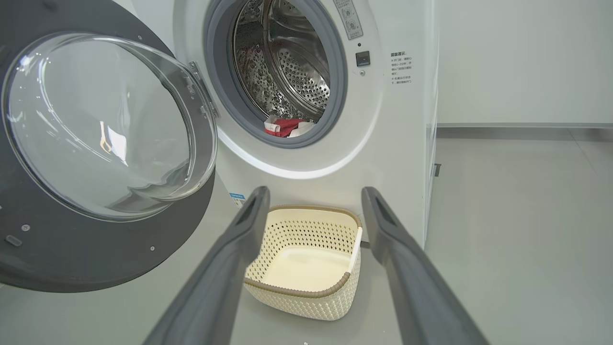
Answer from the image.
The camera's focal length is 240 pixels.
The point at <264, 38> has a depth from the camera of 0.599 metres.
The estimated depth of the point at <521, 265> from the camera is 0.422 metres.
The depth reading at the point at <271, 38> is 0.606 metres.
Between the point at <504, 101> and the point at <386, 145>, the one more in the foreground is the point at <386, 145>.
